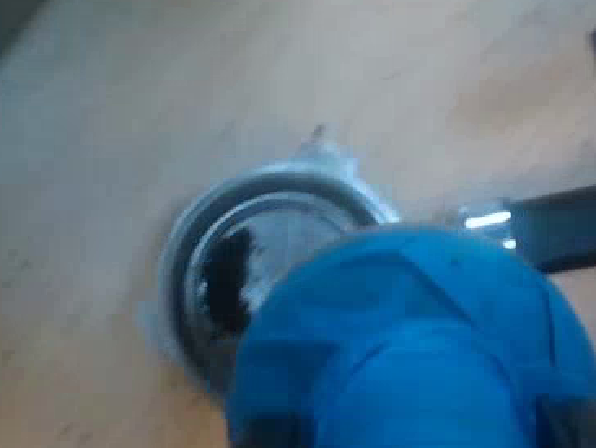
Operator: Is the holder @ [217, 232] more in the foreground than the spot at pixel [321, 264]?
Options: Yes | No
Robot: No
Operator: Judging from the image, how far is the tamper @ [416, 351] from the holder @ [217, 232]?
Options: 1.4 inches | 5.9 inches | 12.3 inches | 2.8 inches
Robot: 5.9 inches
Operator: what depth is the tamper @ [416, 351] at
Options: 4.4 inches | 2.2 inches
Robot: 4.4 inches
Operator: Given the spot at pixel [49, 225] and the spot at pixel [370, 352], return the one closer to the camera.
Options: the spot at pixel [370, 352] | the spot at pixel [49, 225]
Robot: the spot at pixel [370, 352]
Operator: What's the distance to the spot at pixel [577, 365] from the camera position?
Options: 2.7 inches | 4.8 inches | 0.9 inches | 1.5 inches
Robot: 4.8 inches
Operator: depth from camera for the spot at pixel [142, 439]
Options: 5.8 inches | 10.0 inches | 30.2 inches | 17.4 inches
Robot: 10.0 inches
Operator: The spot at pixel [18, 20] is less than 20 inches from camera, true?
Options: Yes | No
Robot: Yes
